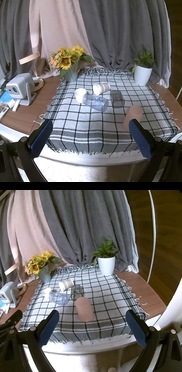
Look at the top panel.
The estimated depth of the grey projector seen at (21,88) from the camera is 16.9 in.
Of the patterned paper cup seen at (101,88) and the sunflower vase seen at (70,73), the lower depth value goes to the patterned paper cup.
From where the picture was taken, the bluish bottle seen at (95,102) is about 17.2 in away.
